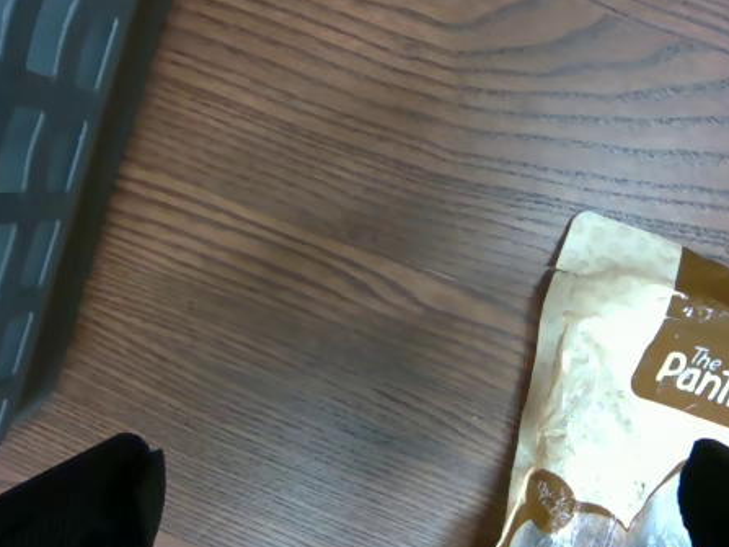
**Question:** Cropping away the half of the image with the tan snack bag seen at (693, 351), which half would be kept, right or left?
**Answer:** left

**Question:** In a horizontally flipped, selfie-style version of this photo, is the grey basket seen at (5, 51) on the left or right?
**Answer:** right

**Question:** Which way, left or right, should the robot turn its wrist to bring the tan snack bag seen at (693, 351) to the middle of the picture?
**Answer:** right

